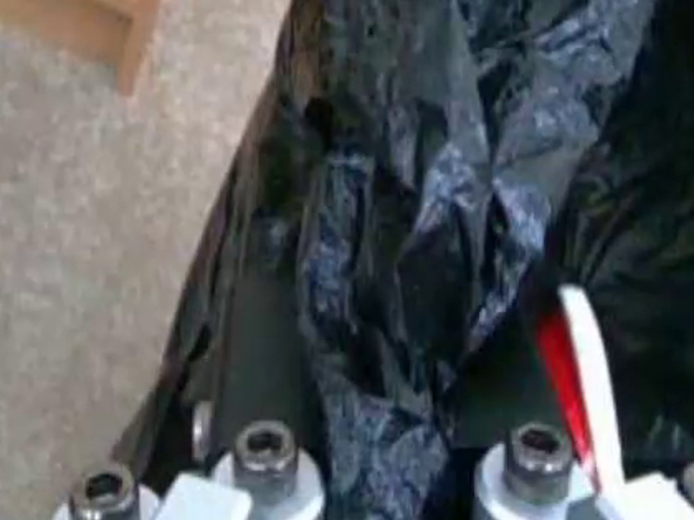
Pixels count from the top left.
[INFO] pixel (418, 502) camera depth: 9.8 cm.
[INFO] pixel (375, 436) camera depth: 9.9 cm.
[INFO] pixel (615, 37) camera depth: 13.0 cm.
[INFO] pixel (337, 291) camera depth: 10.6 cm.
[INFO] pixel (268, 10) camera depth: 60.1 cm.
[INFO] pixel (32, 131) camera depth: 47.5 cm.
